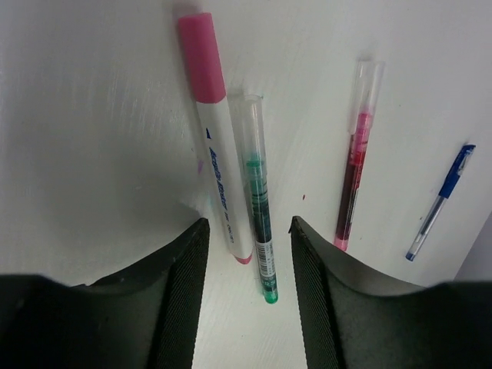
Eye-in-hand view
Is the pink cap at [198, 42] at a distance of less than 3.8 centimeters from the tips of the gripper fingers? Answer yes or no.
No.
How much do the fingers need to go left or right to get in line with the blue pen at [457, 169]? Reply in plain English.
Roughly 23.4 centimeters to the right.
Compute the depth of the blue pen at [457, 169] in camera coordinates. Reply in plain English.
It's 33.5 centimeters away.
